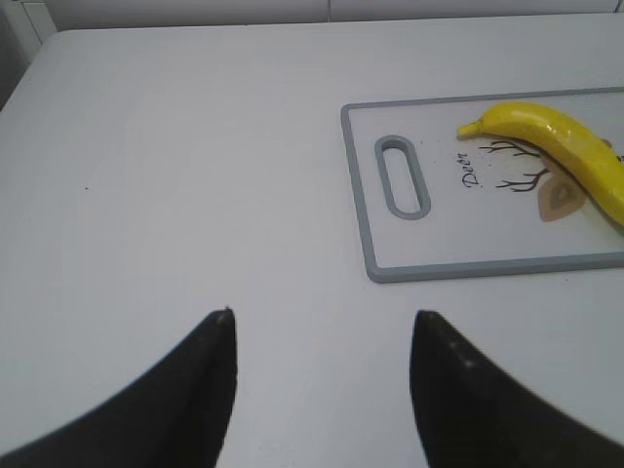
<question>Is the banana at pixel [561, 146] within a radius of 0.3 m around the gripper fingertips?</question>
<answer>No</answer>
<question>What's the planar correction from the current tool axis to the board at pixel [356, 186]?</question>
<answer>0.036 m to the right; 0.057 m down</answer>
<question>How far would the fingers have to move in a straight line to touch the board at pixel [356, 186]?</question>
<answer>0.346 m</answer>
